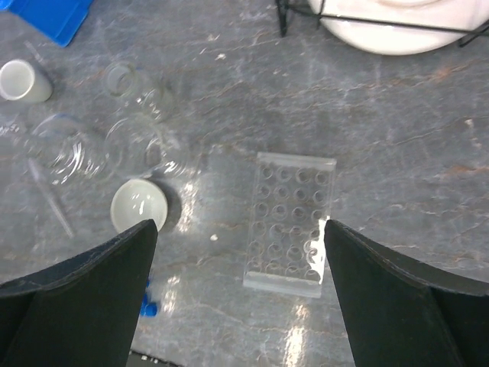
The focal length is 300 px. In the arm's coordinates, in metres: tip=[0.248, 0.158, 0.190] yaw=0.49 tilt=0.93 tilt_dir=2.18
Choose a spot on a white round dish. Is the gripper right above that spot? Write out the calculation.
White round dish: at (138, 200)
Spot straight below the gripper: (267, 212)
Error right in the picture ≈ -0.140 m
Error up in the picture ≈ 0.014 m
Picture right, in the arm's axes = (cos(yaw), sin(yaw)) = (cos(0.49), sin(0.49)) = (0.882, 0.471)
Picture up, in the arm's axes = (-sin(yaw), cos(yaw)) = (-0.471, 0.882)
Move = error right * picture right + error up * picture up = -0.140 * (0.882, 0.471) + 0.014 * (-0.471, 0.882) = (-0.130, -0.054) m
Target = tip + move = (0.248, 0.158) + (-0.130, -0.054) = (0.118, 0.104) m
Length of the move = sqrt((-0.130)^2 + (-0.054)^2) = 0.141 m
Lined up (within 0.02 m)? 0.141 >= 0.02, so no
